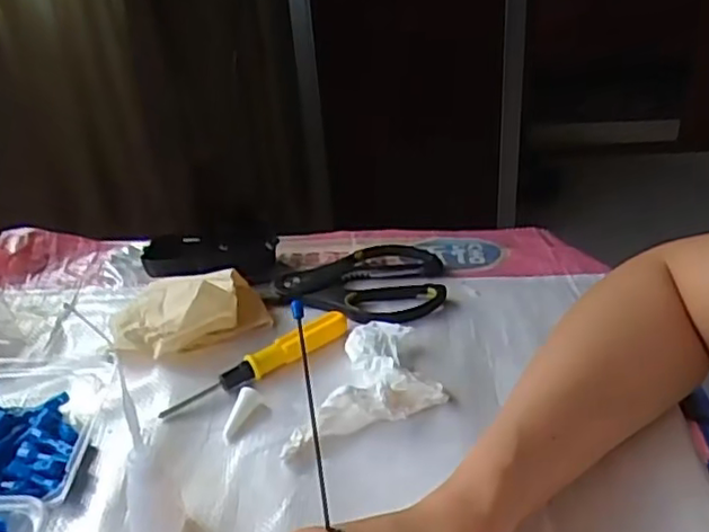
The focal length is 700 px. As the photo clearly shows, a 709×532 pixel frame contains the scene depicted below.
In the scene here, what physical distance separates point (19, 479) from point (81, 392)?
80 mm

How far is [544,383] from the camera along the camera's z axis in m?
0.37

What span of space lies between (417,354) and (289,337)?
0.09 metres

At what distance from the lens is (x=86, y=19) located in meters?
1.37

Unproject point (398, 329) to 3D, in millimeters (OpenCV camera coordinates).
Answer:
(31, 44, 486)

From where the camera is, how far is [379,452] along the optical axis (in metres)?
0.42

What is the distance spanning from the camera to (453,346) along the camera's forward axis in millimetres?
498

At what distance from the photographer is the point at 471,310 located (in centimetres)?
53.1

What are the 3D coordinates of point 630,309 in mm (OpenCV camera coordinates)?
(165, 26, 417)

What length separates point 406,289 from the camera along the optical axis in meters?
0.55

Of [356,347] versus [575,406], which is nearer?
[575,406]

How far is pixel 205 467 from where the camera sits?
0.42 m

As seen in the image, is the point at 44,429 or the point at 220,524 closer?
the point at 220,524

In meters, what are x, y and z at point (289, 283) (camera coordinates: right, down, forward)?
(-0.052, 0.014, 0.560)

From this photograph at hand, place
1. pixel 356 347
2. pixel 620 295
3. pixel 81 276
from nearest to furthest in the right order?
pixel 620 295 → pixel 356 347 → pixel 81 276

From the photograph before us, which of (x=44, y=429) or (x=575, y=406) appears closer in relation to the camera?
(x=575, y=406)

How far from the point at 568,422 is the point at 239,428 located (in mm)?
202

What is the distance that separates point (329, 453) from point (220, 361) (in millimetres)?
139

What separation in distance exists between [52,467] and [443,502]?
0.788 feet

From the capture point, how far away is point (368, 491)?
0.40 metres

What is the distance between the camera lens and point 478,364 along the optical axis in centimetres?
48.2

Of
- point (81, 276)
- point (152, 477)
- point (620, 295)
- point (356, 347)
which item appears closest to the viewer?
point (152, 477)

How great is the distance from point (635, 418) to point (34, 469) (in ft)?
1.14
